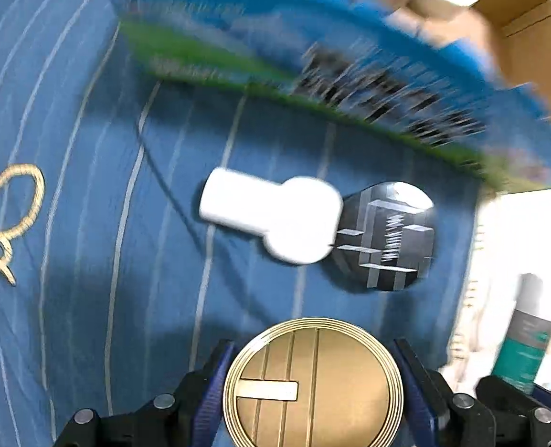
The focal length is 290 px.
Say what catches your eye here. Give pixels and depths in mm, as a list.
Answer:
- round gold tin (313,400): 83 mm
- open cardboard milk carton box (357,70): 115 mm
- round black compact (385,238): 157 mm
- white keyhole-shaped case (271,216): 150 mm
- blue striped cloth (70,238): 139 mm

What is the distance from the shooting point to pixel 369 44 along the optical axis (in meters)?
0.095

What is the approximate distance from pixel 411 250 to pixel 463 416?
11.4 cm

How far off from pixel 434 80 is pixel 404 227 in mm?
86

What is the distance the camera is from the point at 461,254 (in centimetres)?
17.2

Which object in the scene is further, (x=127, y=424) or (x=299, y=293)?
(x=299, y=293)

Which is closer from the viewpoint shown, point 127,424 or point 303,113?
point 127,424

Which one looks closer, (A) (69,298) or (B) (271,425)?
(B) (271,425)

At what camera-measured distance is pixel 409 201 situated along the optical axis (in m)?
0.159

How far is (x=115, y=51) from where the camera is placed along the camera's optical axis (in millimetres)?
147

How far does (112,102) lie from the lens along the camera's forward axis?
14.6 centimetres

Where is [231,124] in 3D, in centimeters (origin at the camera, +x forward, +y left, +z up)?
(15.5, 2.5, 5.5)

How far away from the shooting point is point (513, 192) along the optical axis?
17.1 centimetres

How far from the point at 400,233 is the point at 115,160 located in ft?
0.548

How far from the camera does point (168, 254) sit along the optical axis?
0.146m

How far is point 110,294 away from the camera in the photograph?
0.463ft

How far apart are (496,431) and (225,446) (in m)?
0.162

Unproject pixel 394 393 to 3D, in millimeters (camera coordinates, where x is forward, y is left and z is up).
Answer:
(77, -38, -55)
